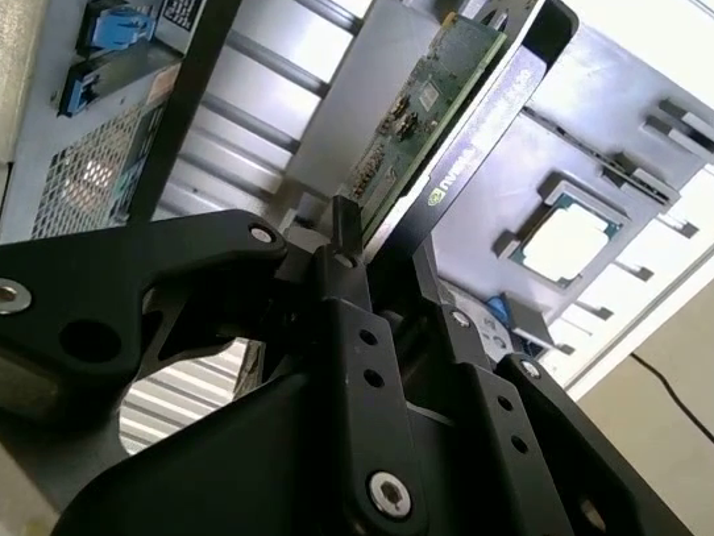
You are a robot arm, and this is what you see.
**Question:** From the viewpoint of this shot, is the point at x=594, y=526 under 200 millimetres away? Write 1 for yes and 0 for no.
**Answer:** 1

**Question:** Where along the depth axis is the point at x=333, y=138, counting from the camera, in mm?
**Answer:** 312 millimetres

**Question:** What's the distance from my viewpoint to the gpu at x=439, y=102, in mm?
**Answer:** 131 millimetres

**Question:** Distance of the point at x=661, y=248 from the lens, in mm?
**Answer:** 348 millimetres

